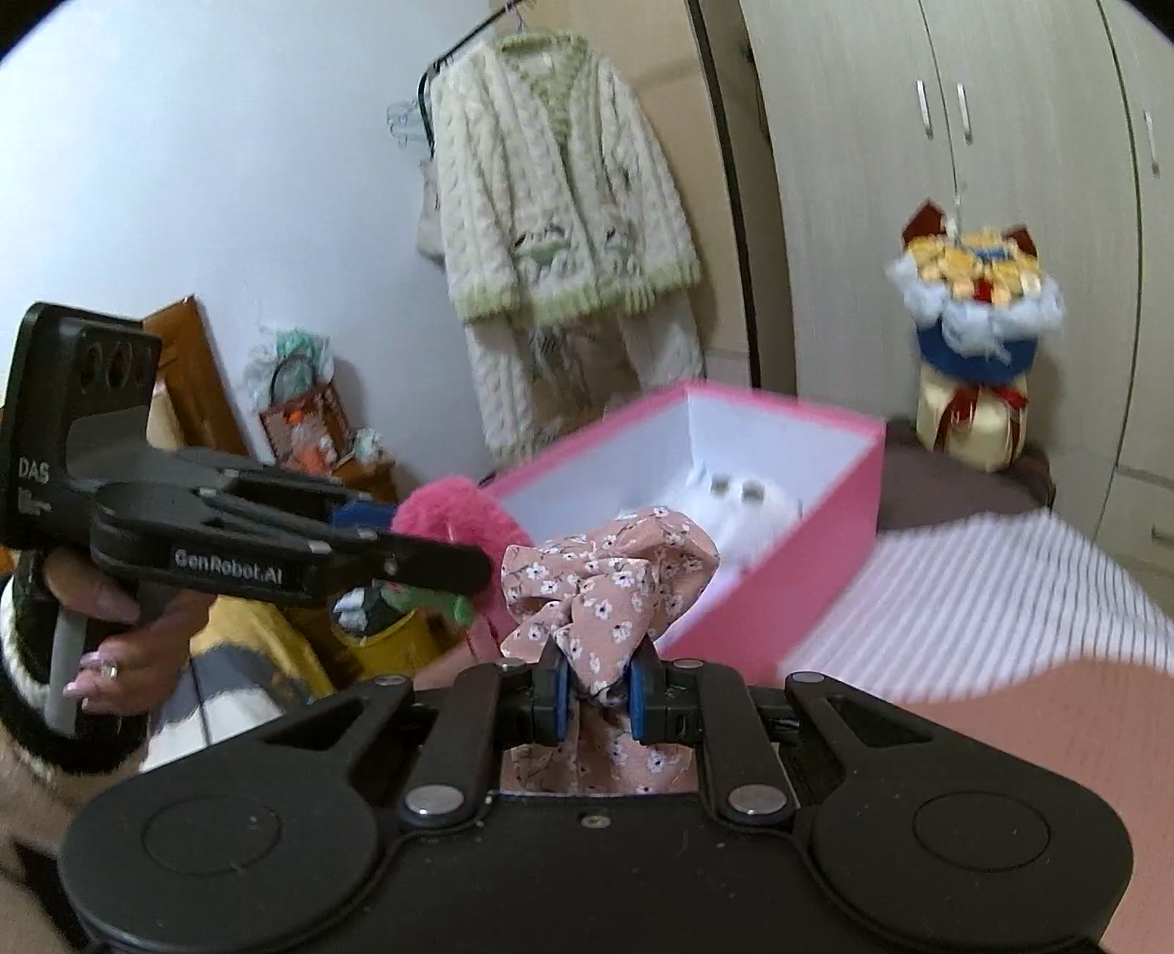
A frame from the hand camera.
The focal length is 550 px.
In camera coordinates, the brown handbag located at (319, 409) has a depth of 1249 millimetres.
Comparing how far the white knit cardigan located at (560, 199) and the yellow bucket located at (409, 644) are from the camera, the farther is the yellow bucket.
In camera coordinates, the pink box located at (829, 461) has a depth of 418 millimetres.
